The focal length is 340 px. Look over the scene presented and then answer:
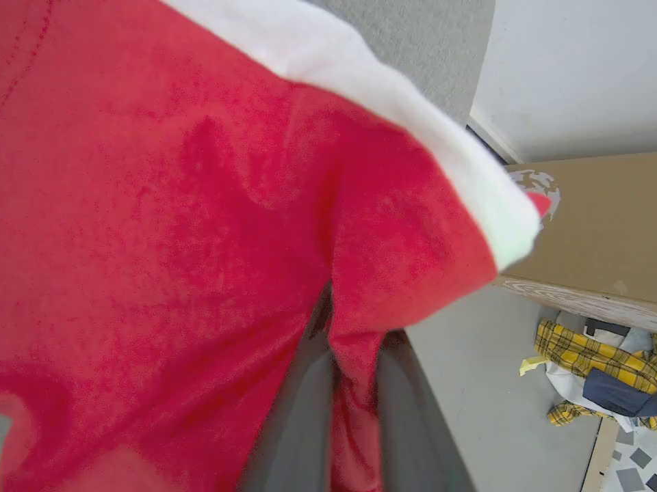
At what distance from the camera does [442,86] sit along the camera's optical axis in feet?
0.759

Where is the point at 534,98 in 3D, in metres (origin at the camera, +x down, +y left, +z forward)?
(-0.208, -0.290, 0.467)

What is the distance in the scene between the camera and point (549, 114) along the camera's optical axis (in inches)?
18.89

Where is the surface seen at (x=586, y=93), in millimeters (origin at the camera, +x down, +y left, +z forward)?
(-201, -336, 424)

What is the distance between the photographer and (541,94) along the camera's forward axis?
45.6 cm

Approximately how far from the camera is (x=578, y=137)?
49.2cm

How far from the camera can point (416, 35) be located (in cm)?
21.8

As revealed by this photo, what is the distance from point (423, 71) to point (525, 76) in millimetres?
322

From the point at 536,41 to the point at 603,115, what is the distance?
0.151 meters

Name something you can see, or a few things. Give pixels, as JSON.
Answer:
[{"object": "garment", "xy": [124, 206]}]

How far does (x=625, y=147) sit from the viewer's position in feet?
1.544

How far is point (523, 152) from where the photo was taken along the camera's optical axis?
57.3 cm

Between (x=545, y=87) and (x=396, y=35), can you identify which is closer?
(x=396, y=35)

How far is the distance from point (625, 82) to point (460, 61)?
308 mm

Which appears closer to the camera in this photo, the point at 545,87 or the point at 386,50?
the point at 386,50

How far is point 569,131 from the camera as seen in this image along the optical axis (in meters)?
0.491

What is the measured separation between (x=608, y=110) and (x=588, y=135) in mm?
53
